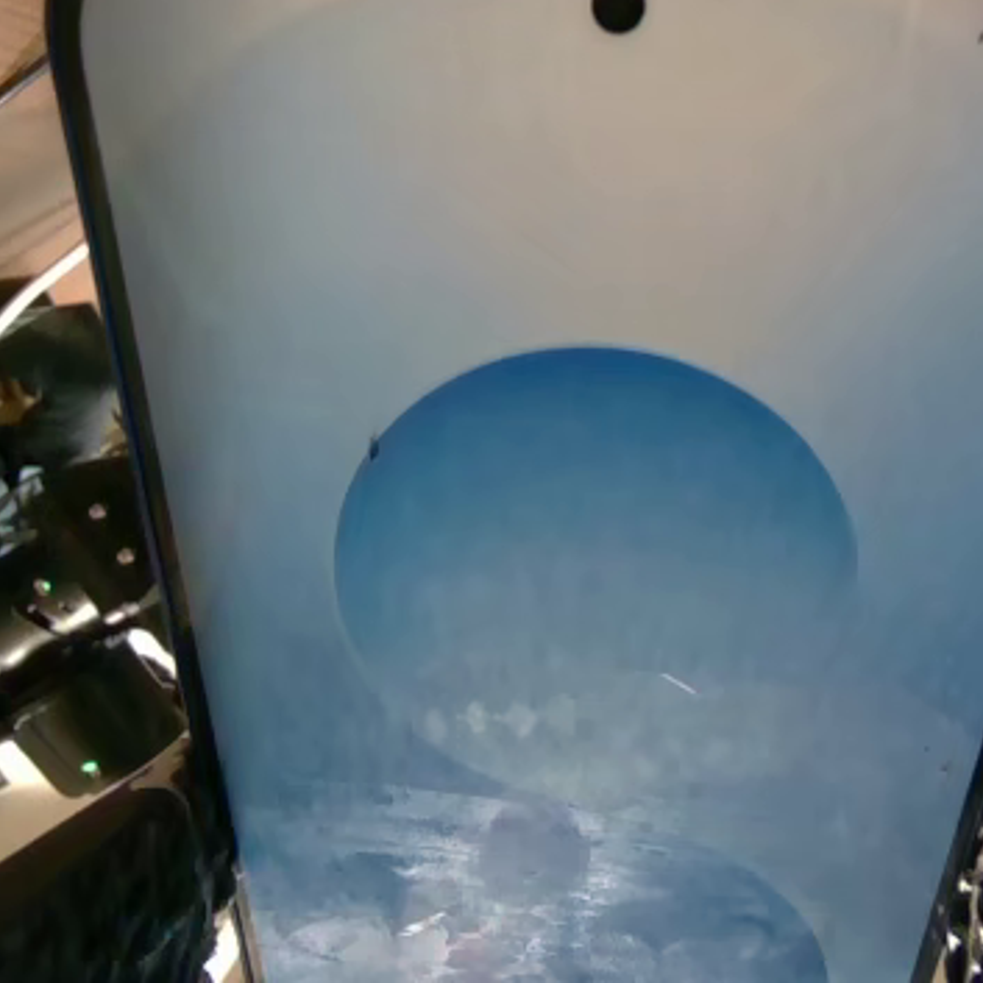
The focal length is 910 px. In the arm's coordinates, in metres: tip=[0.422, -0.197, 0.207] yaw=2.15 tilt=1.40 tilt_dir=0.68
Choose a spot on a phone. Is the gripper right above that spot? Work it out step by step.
Phone: pixel (625, 277)
Going straight down, the gripper lands at: (589, 803)
Gap right in the image: about 0.029 m
Gap up in the image: about 0.013 m
Image right, in the arm's axes = (cos(yaw), sin(yaw)) = (cos(2.15), sin(2.15)) = (-0.547, 0.837)
Image up, in the arm's axes = (-sin(yaw), cos(yaw)) = (-0.837, -0.547)
Move = gap right * image right + gap up * image up = 0.029 * (-0.547, 0.837) + 0.013 * (-0.837, -0.547) = (-0.027, 0.017) m
Goal = tip + move = (0.422, -0.197) + (-0.027, 0.017) = (0.395, -0.180) m
Distance to move = sqrt((-0.027)^2 + 0.017^2) = 0.032 m
Lined up (within 0.02 m)? 0.032 >= 0.02, so no
